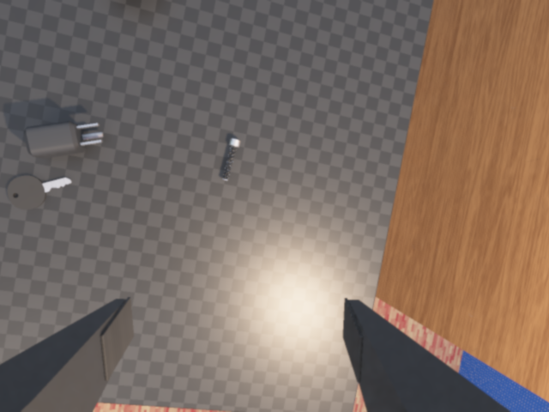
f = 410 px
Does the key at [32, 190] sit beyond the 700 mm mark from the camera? nope
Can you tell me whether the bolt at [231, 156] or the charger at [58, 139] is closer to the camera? charger
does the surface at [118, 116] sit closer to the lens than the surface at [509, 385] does yep
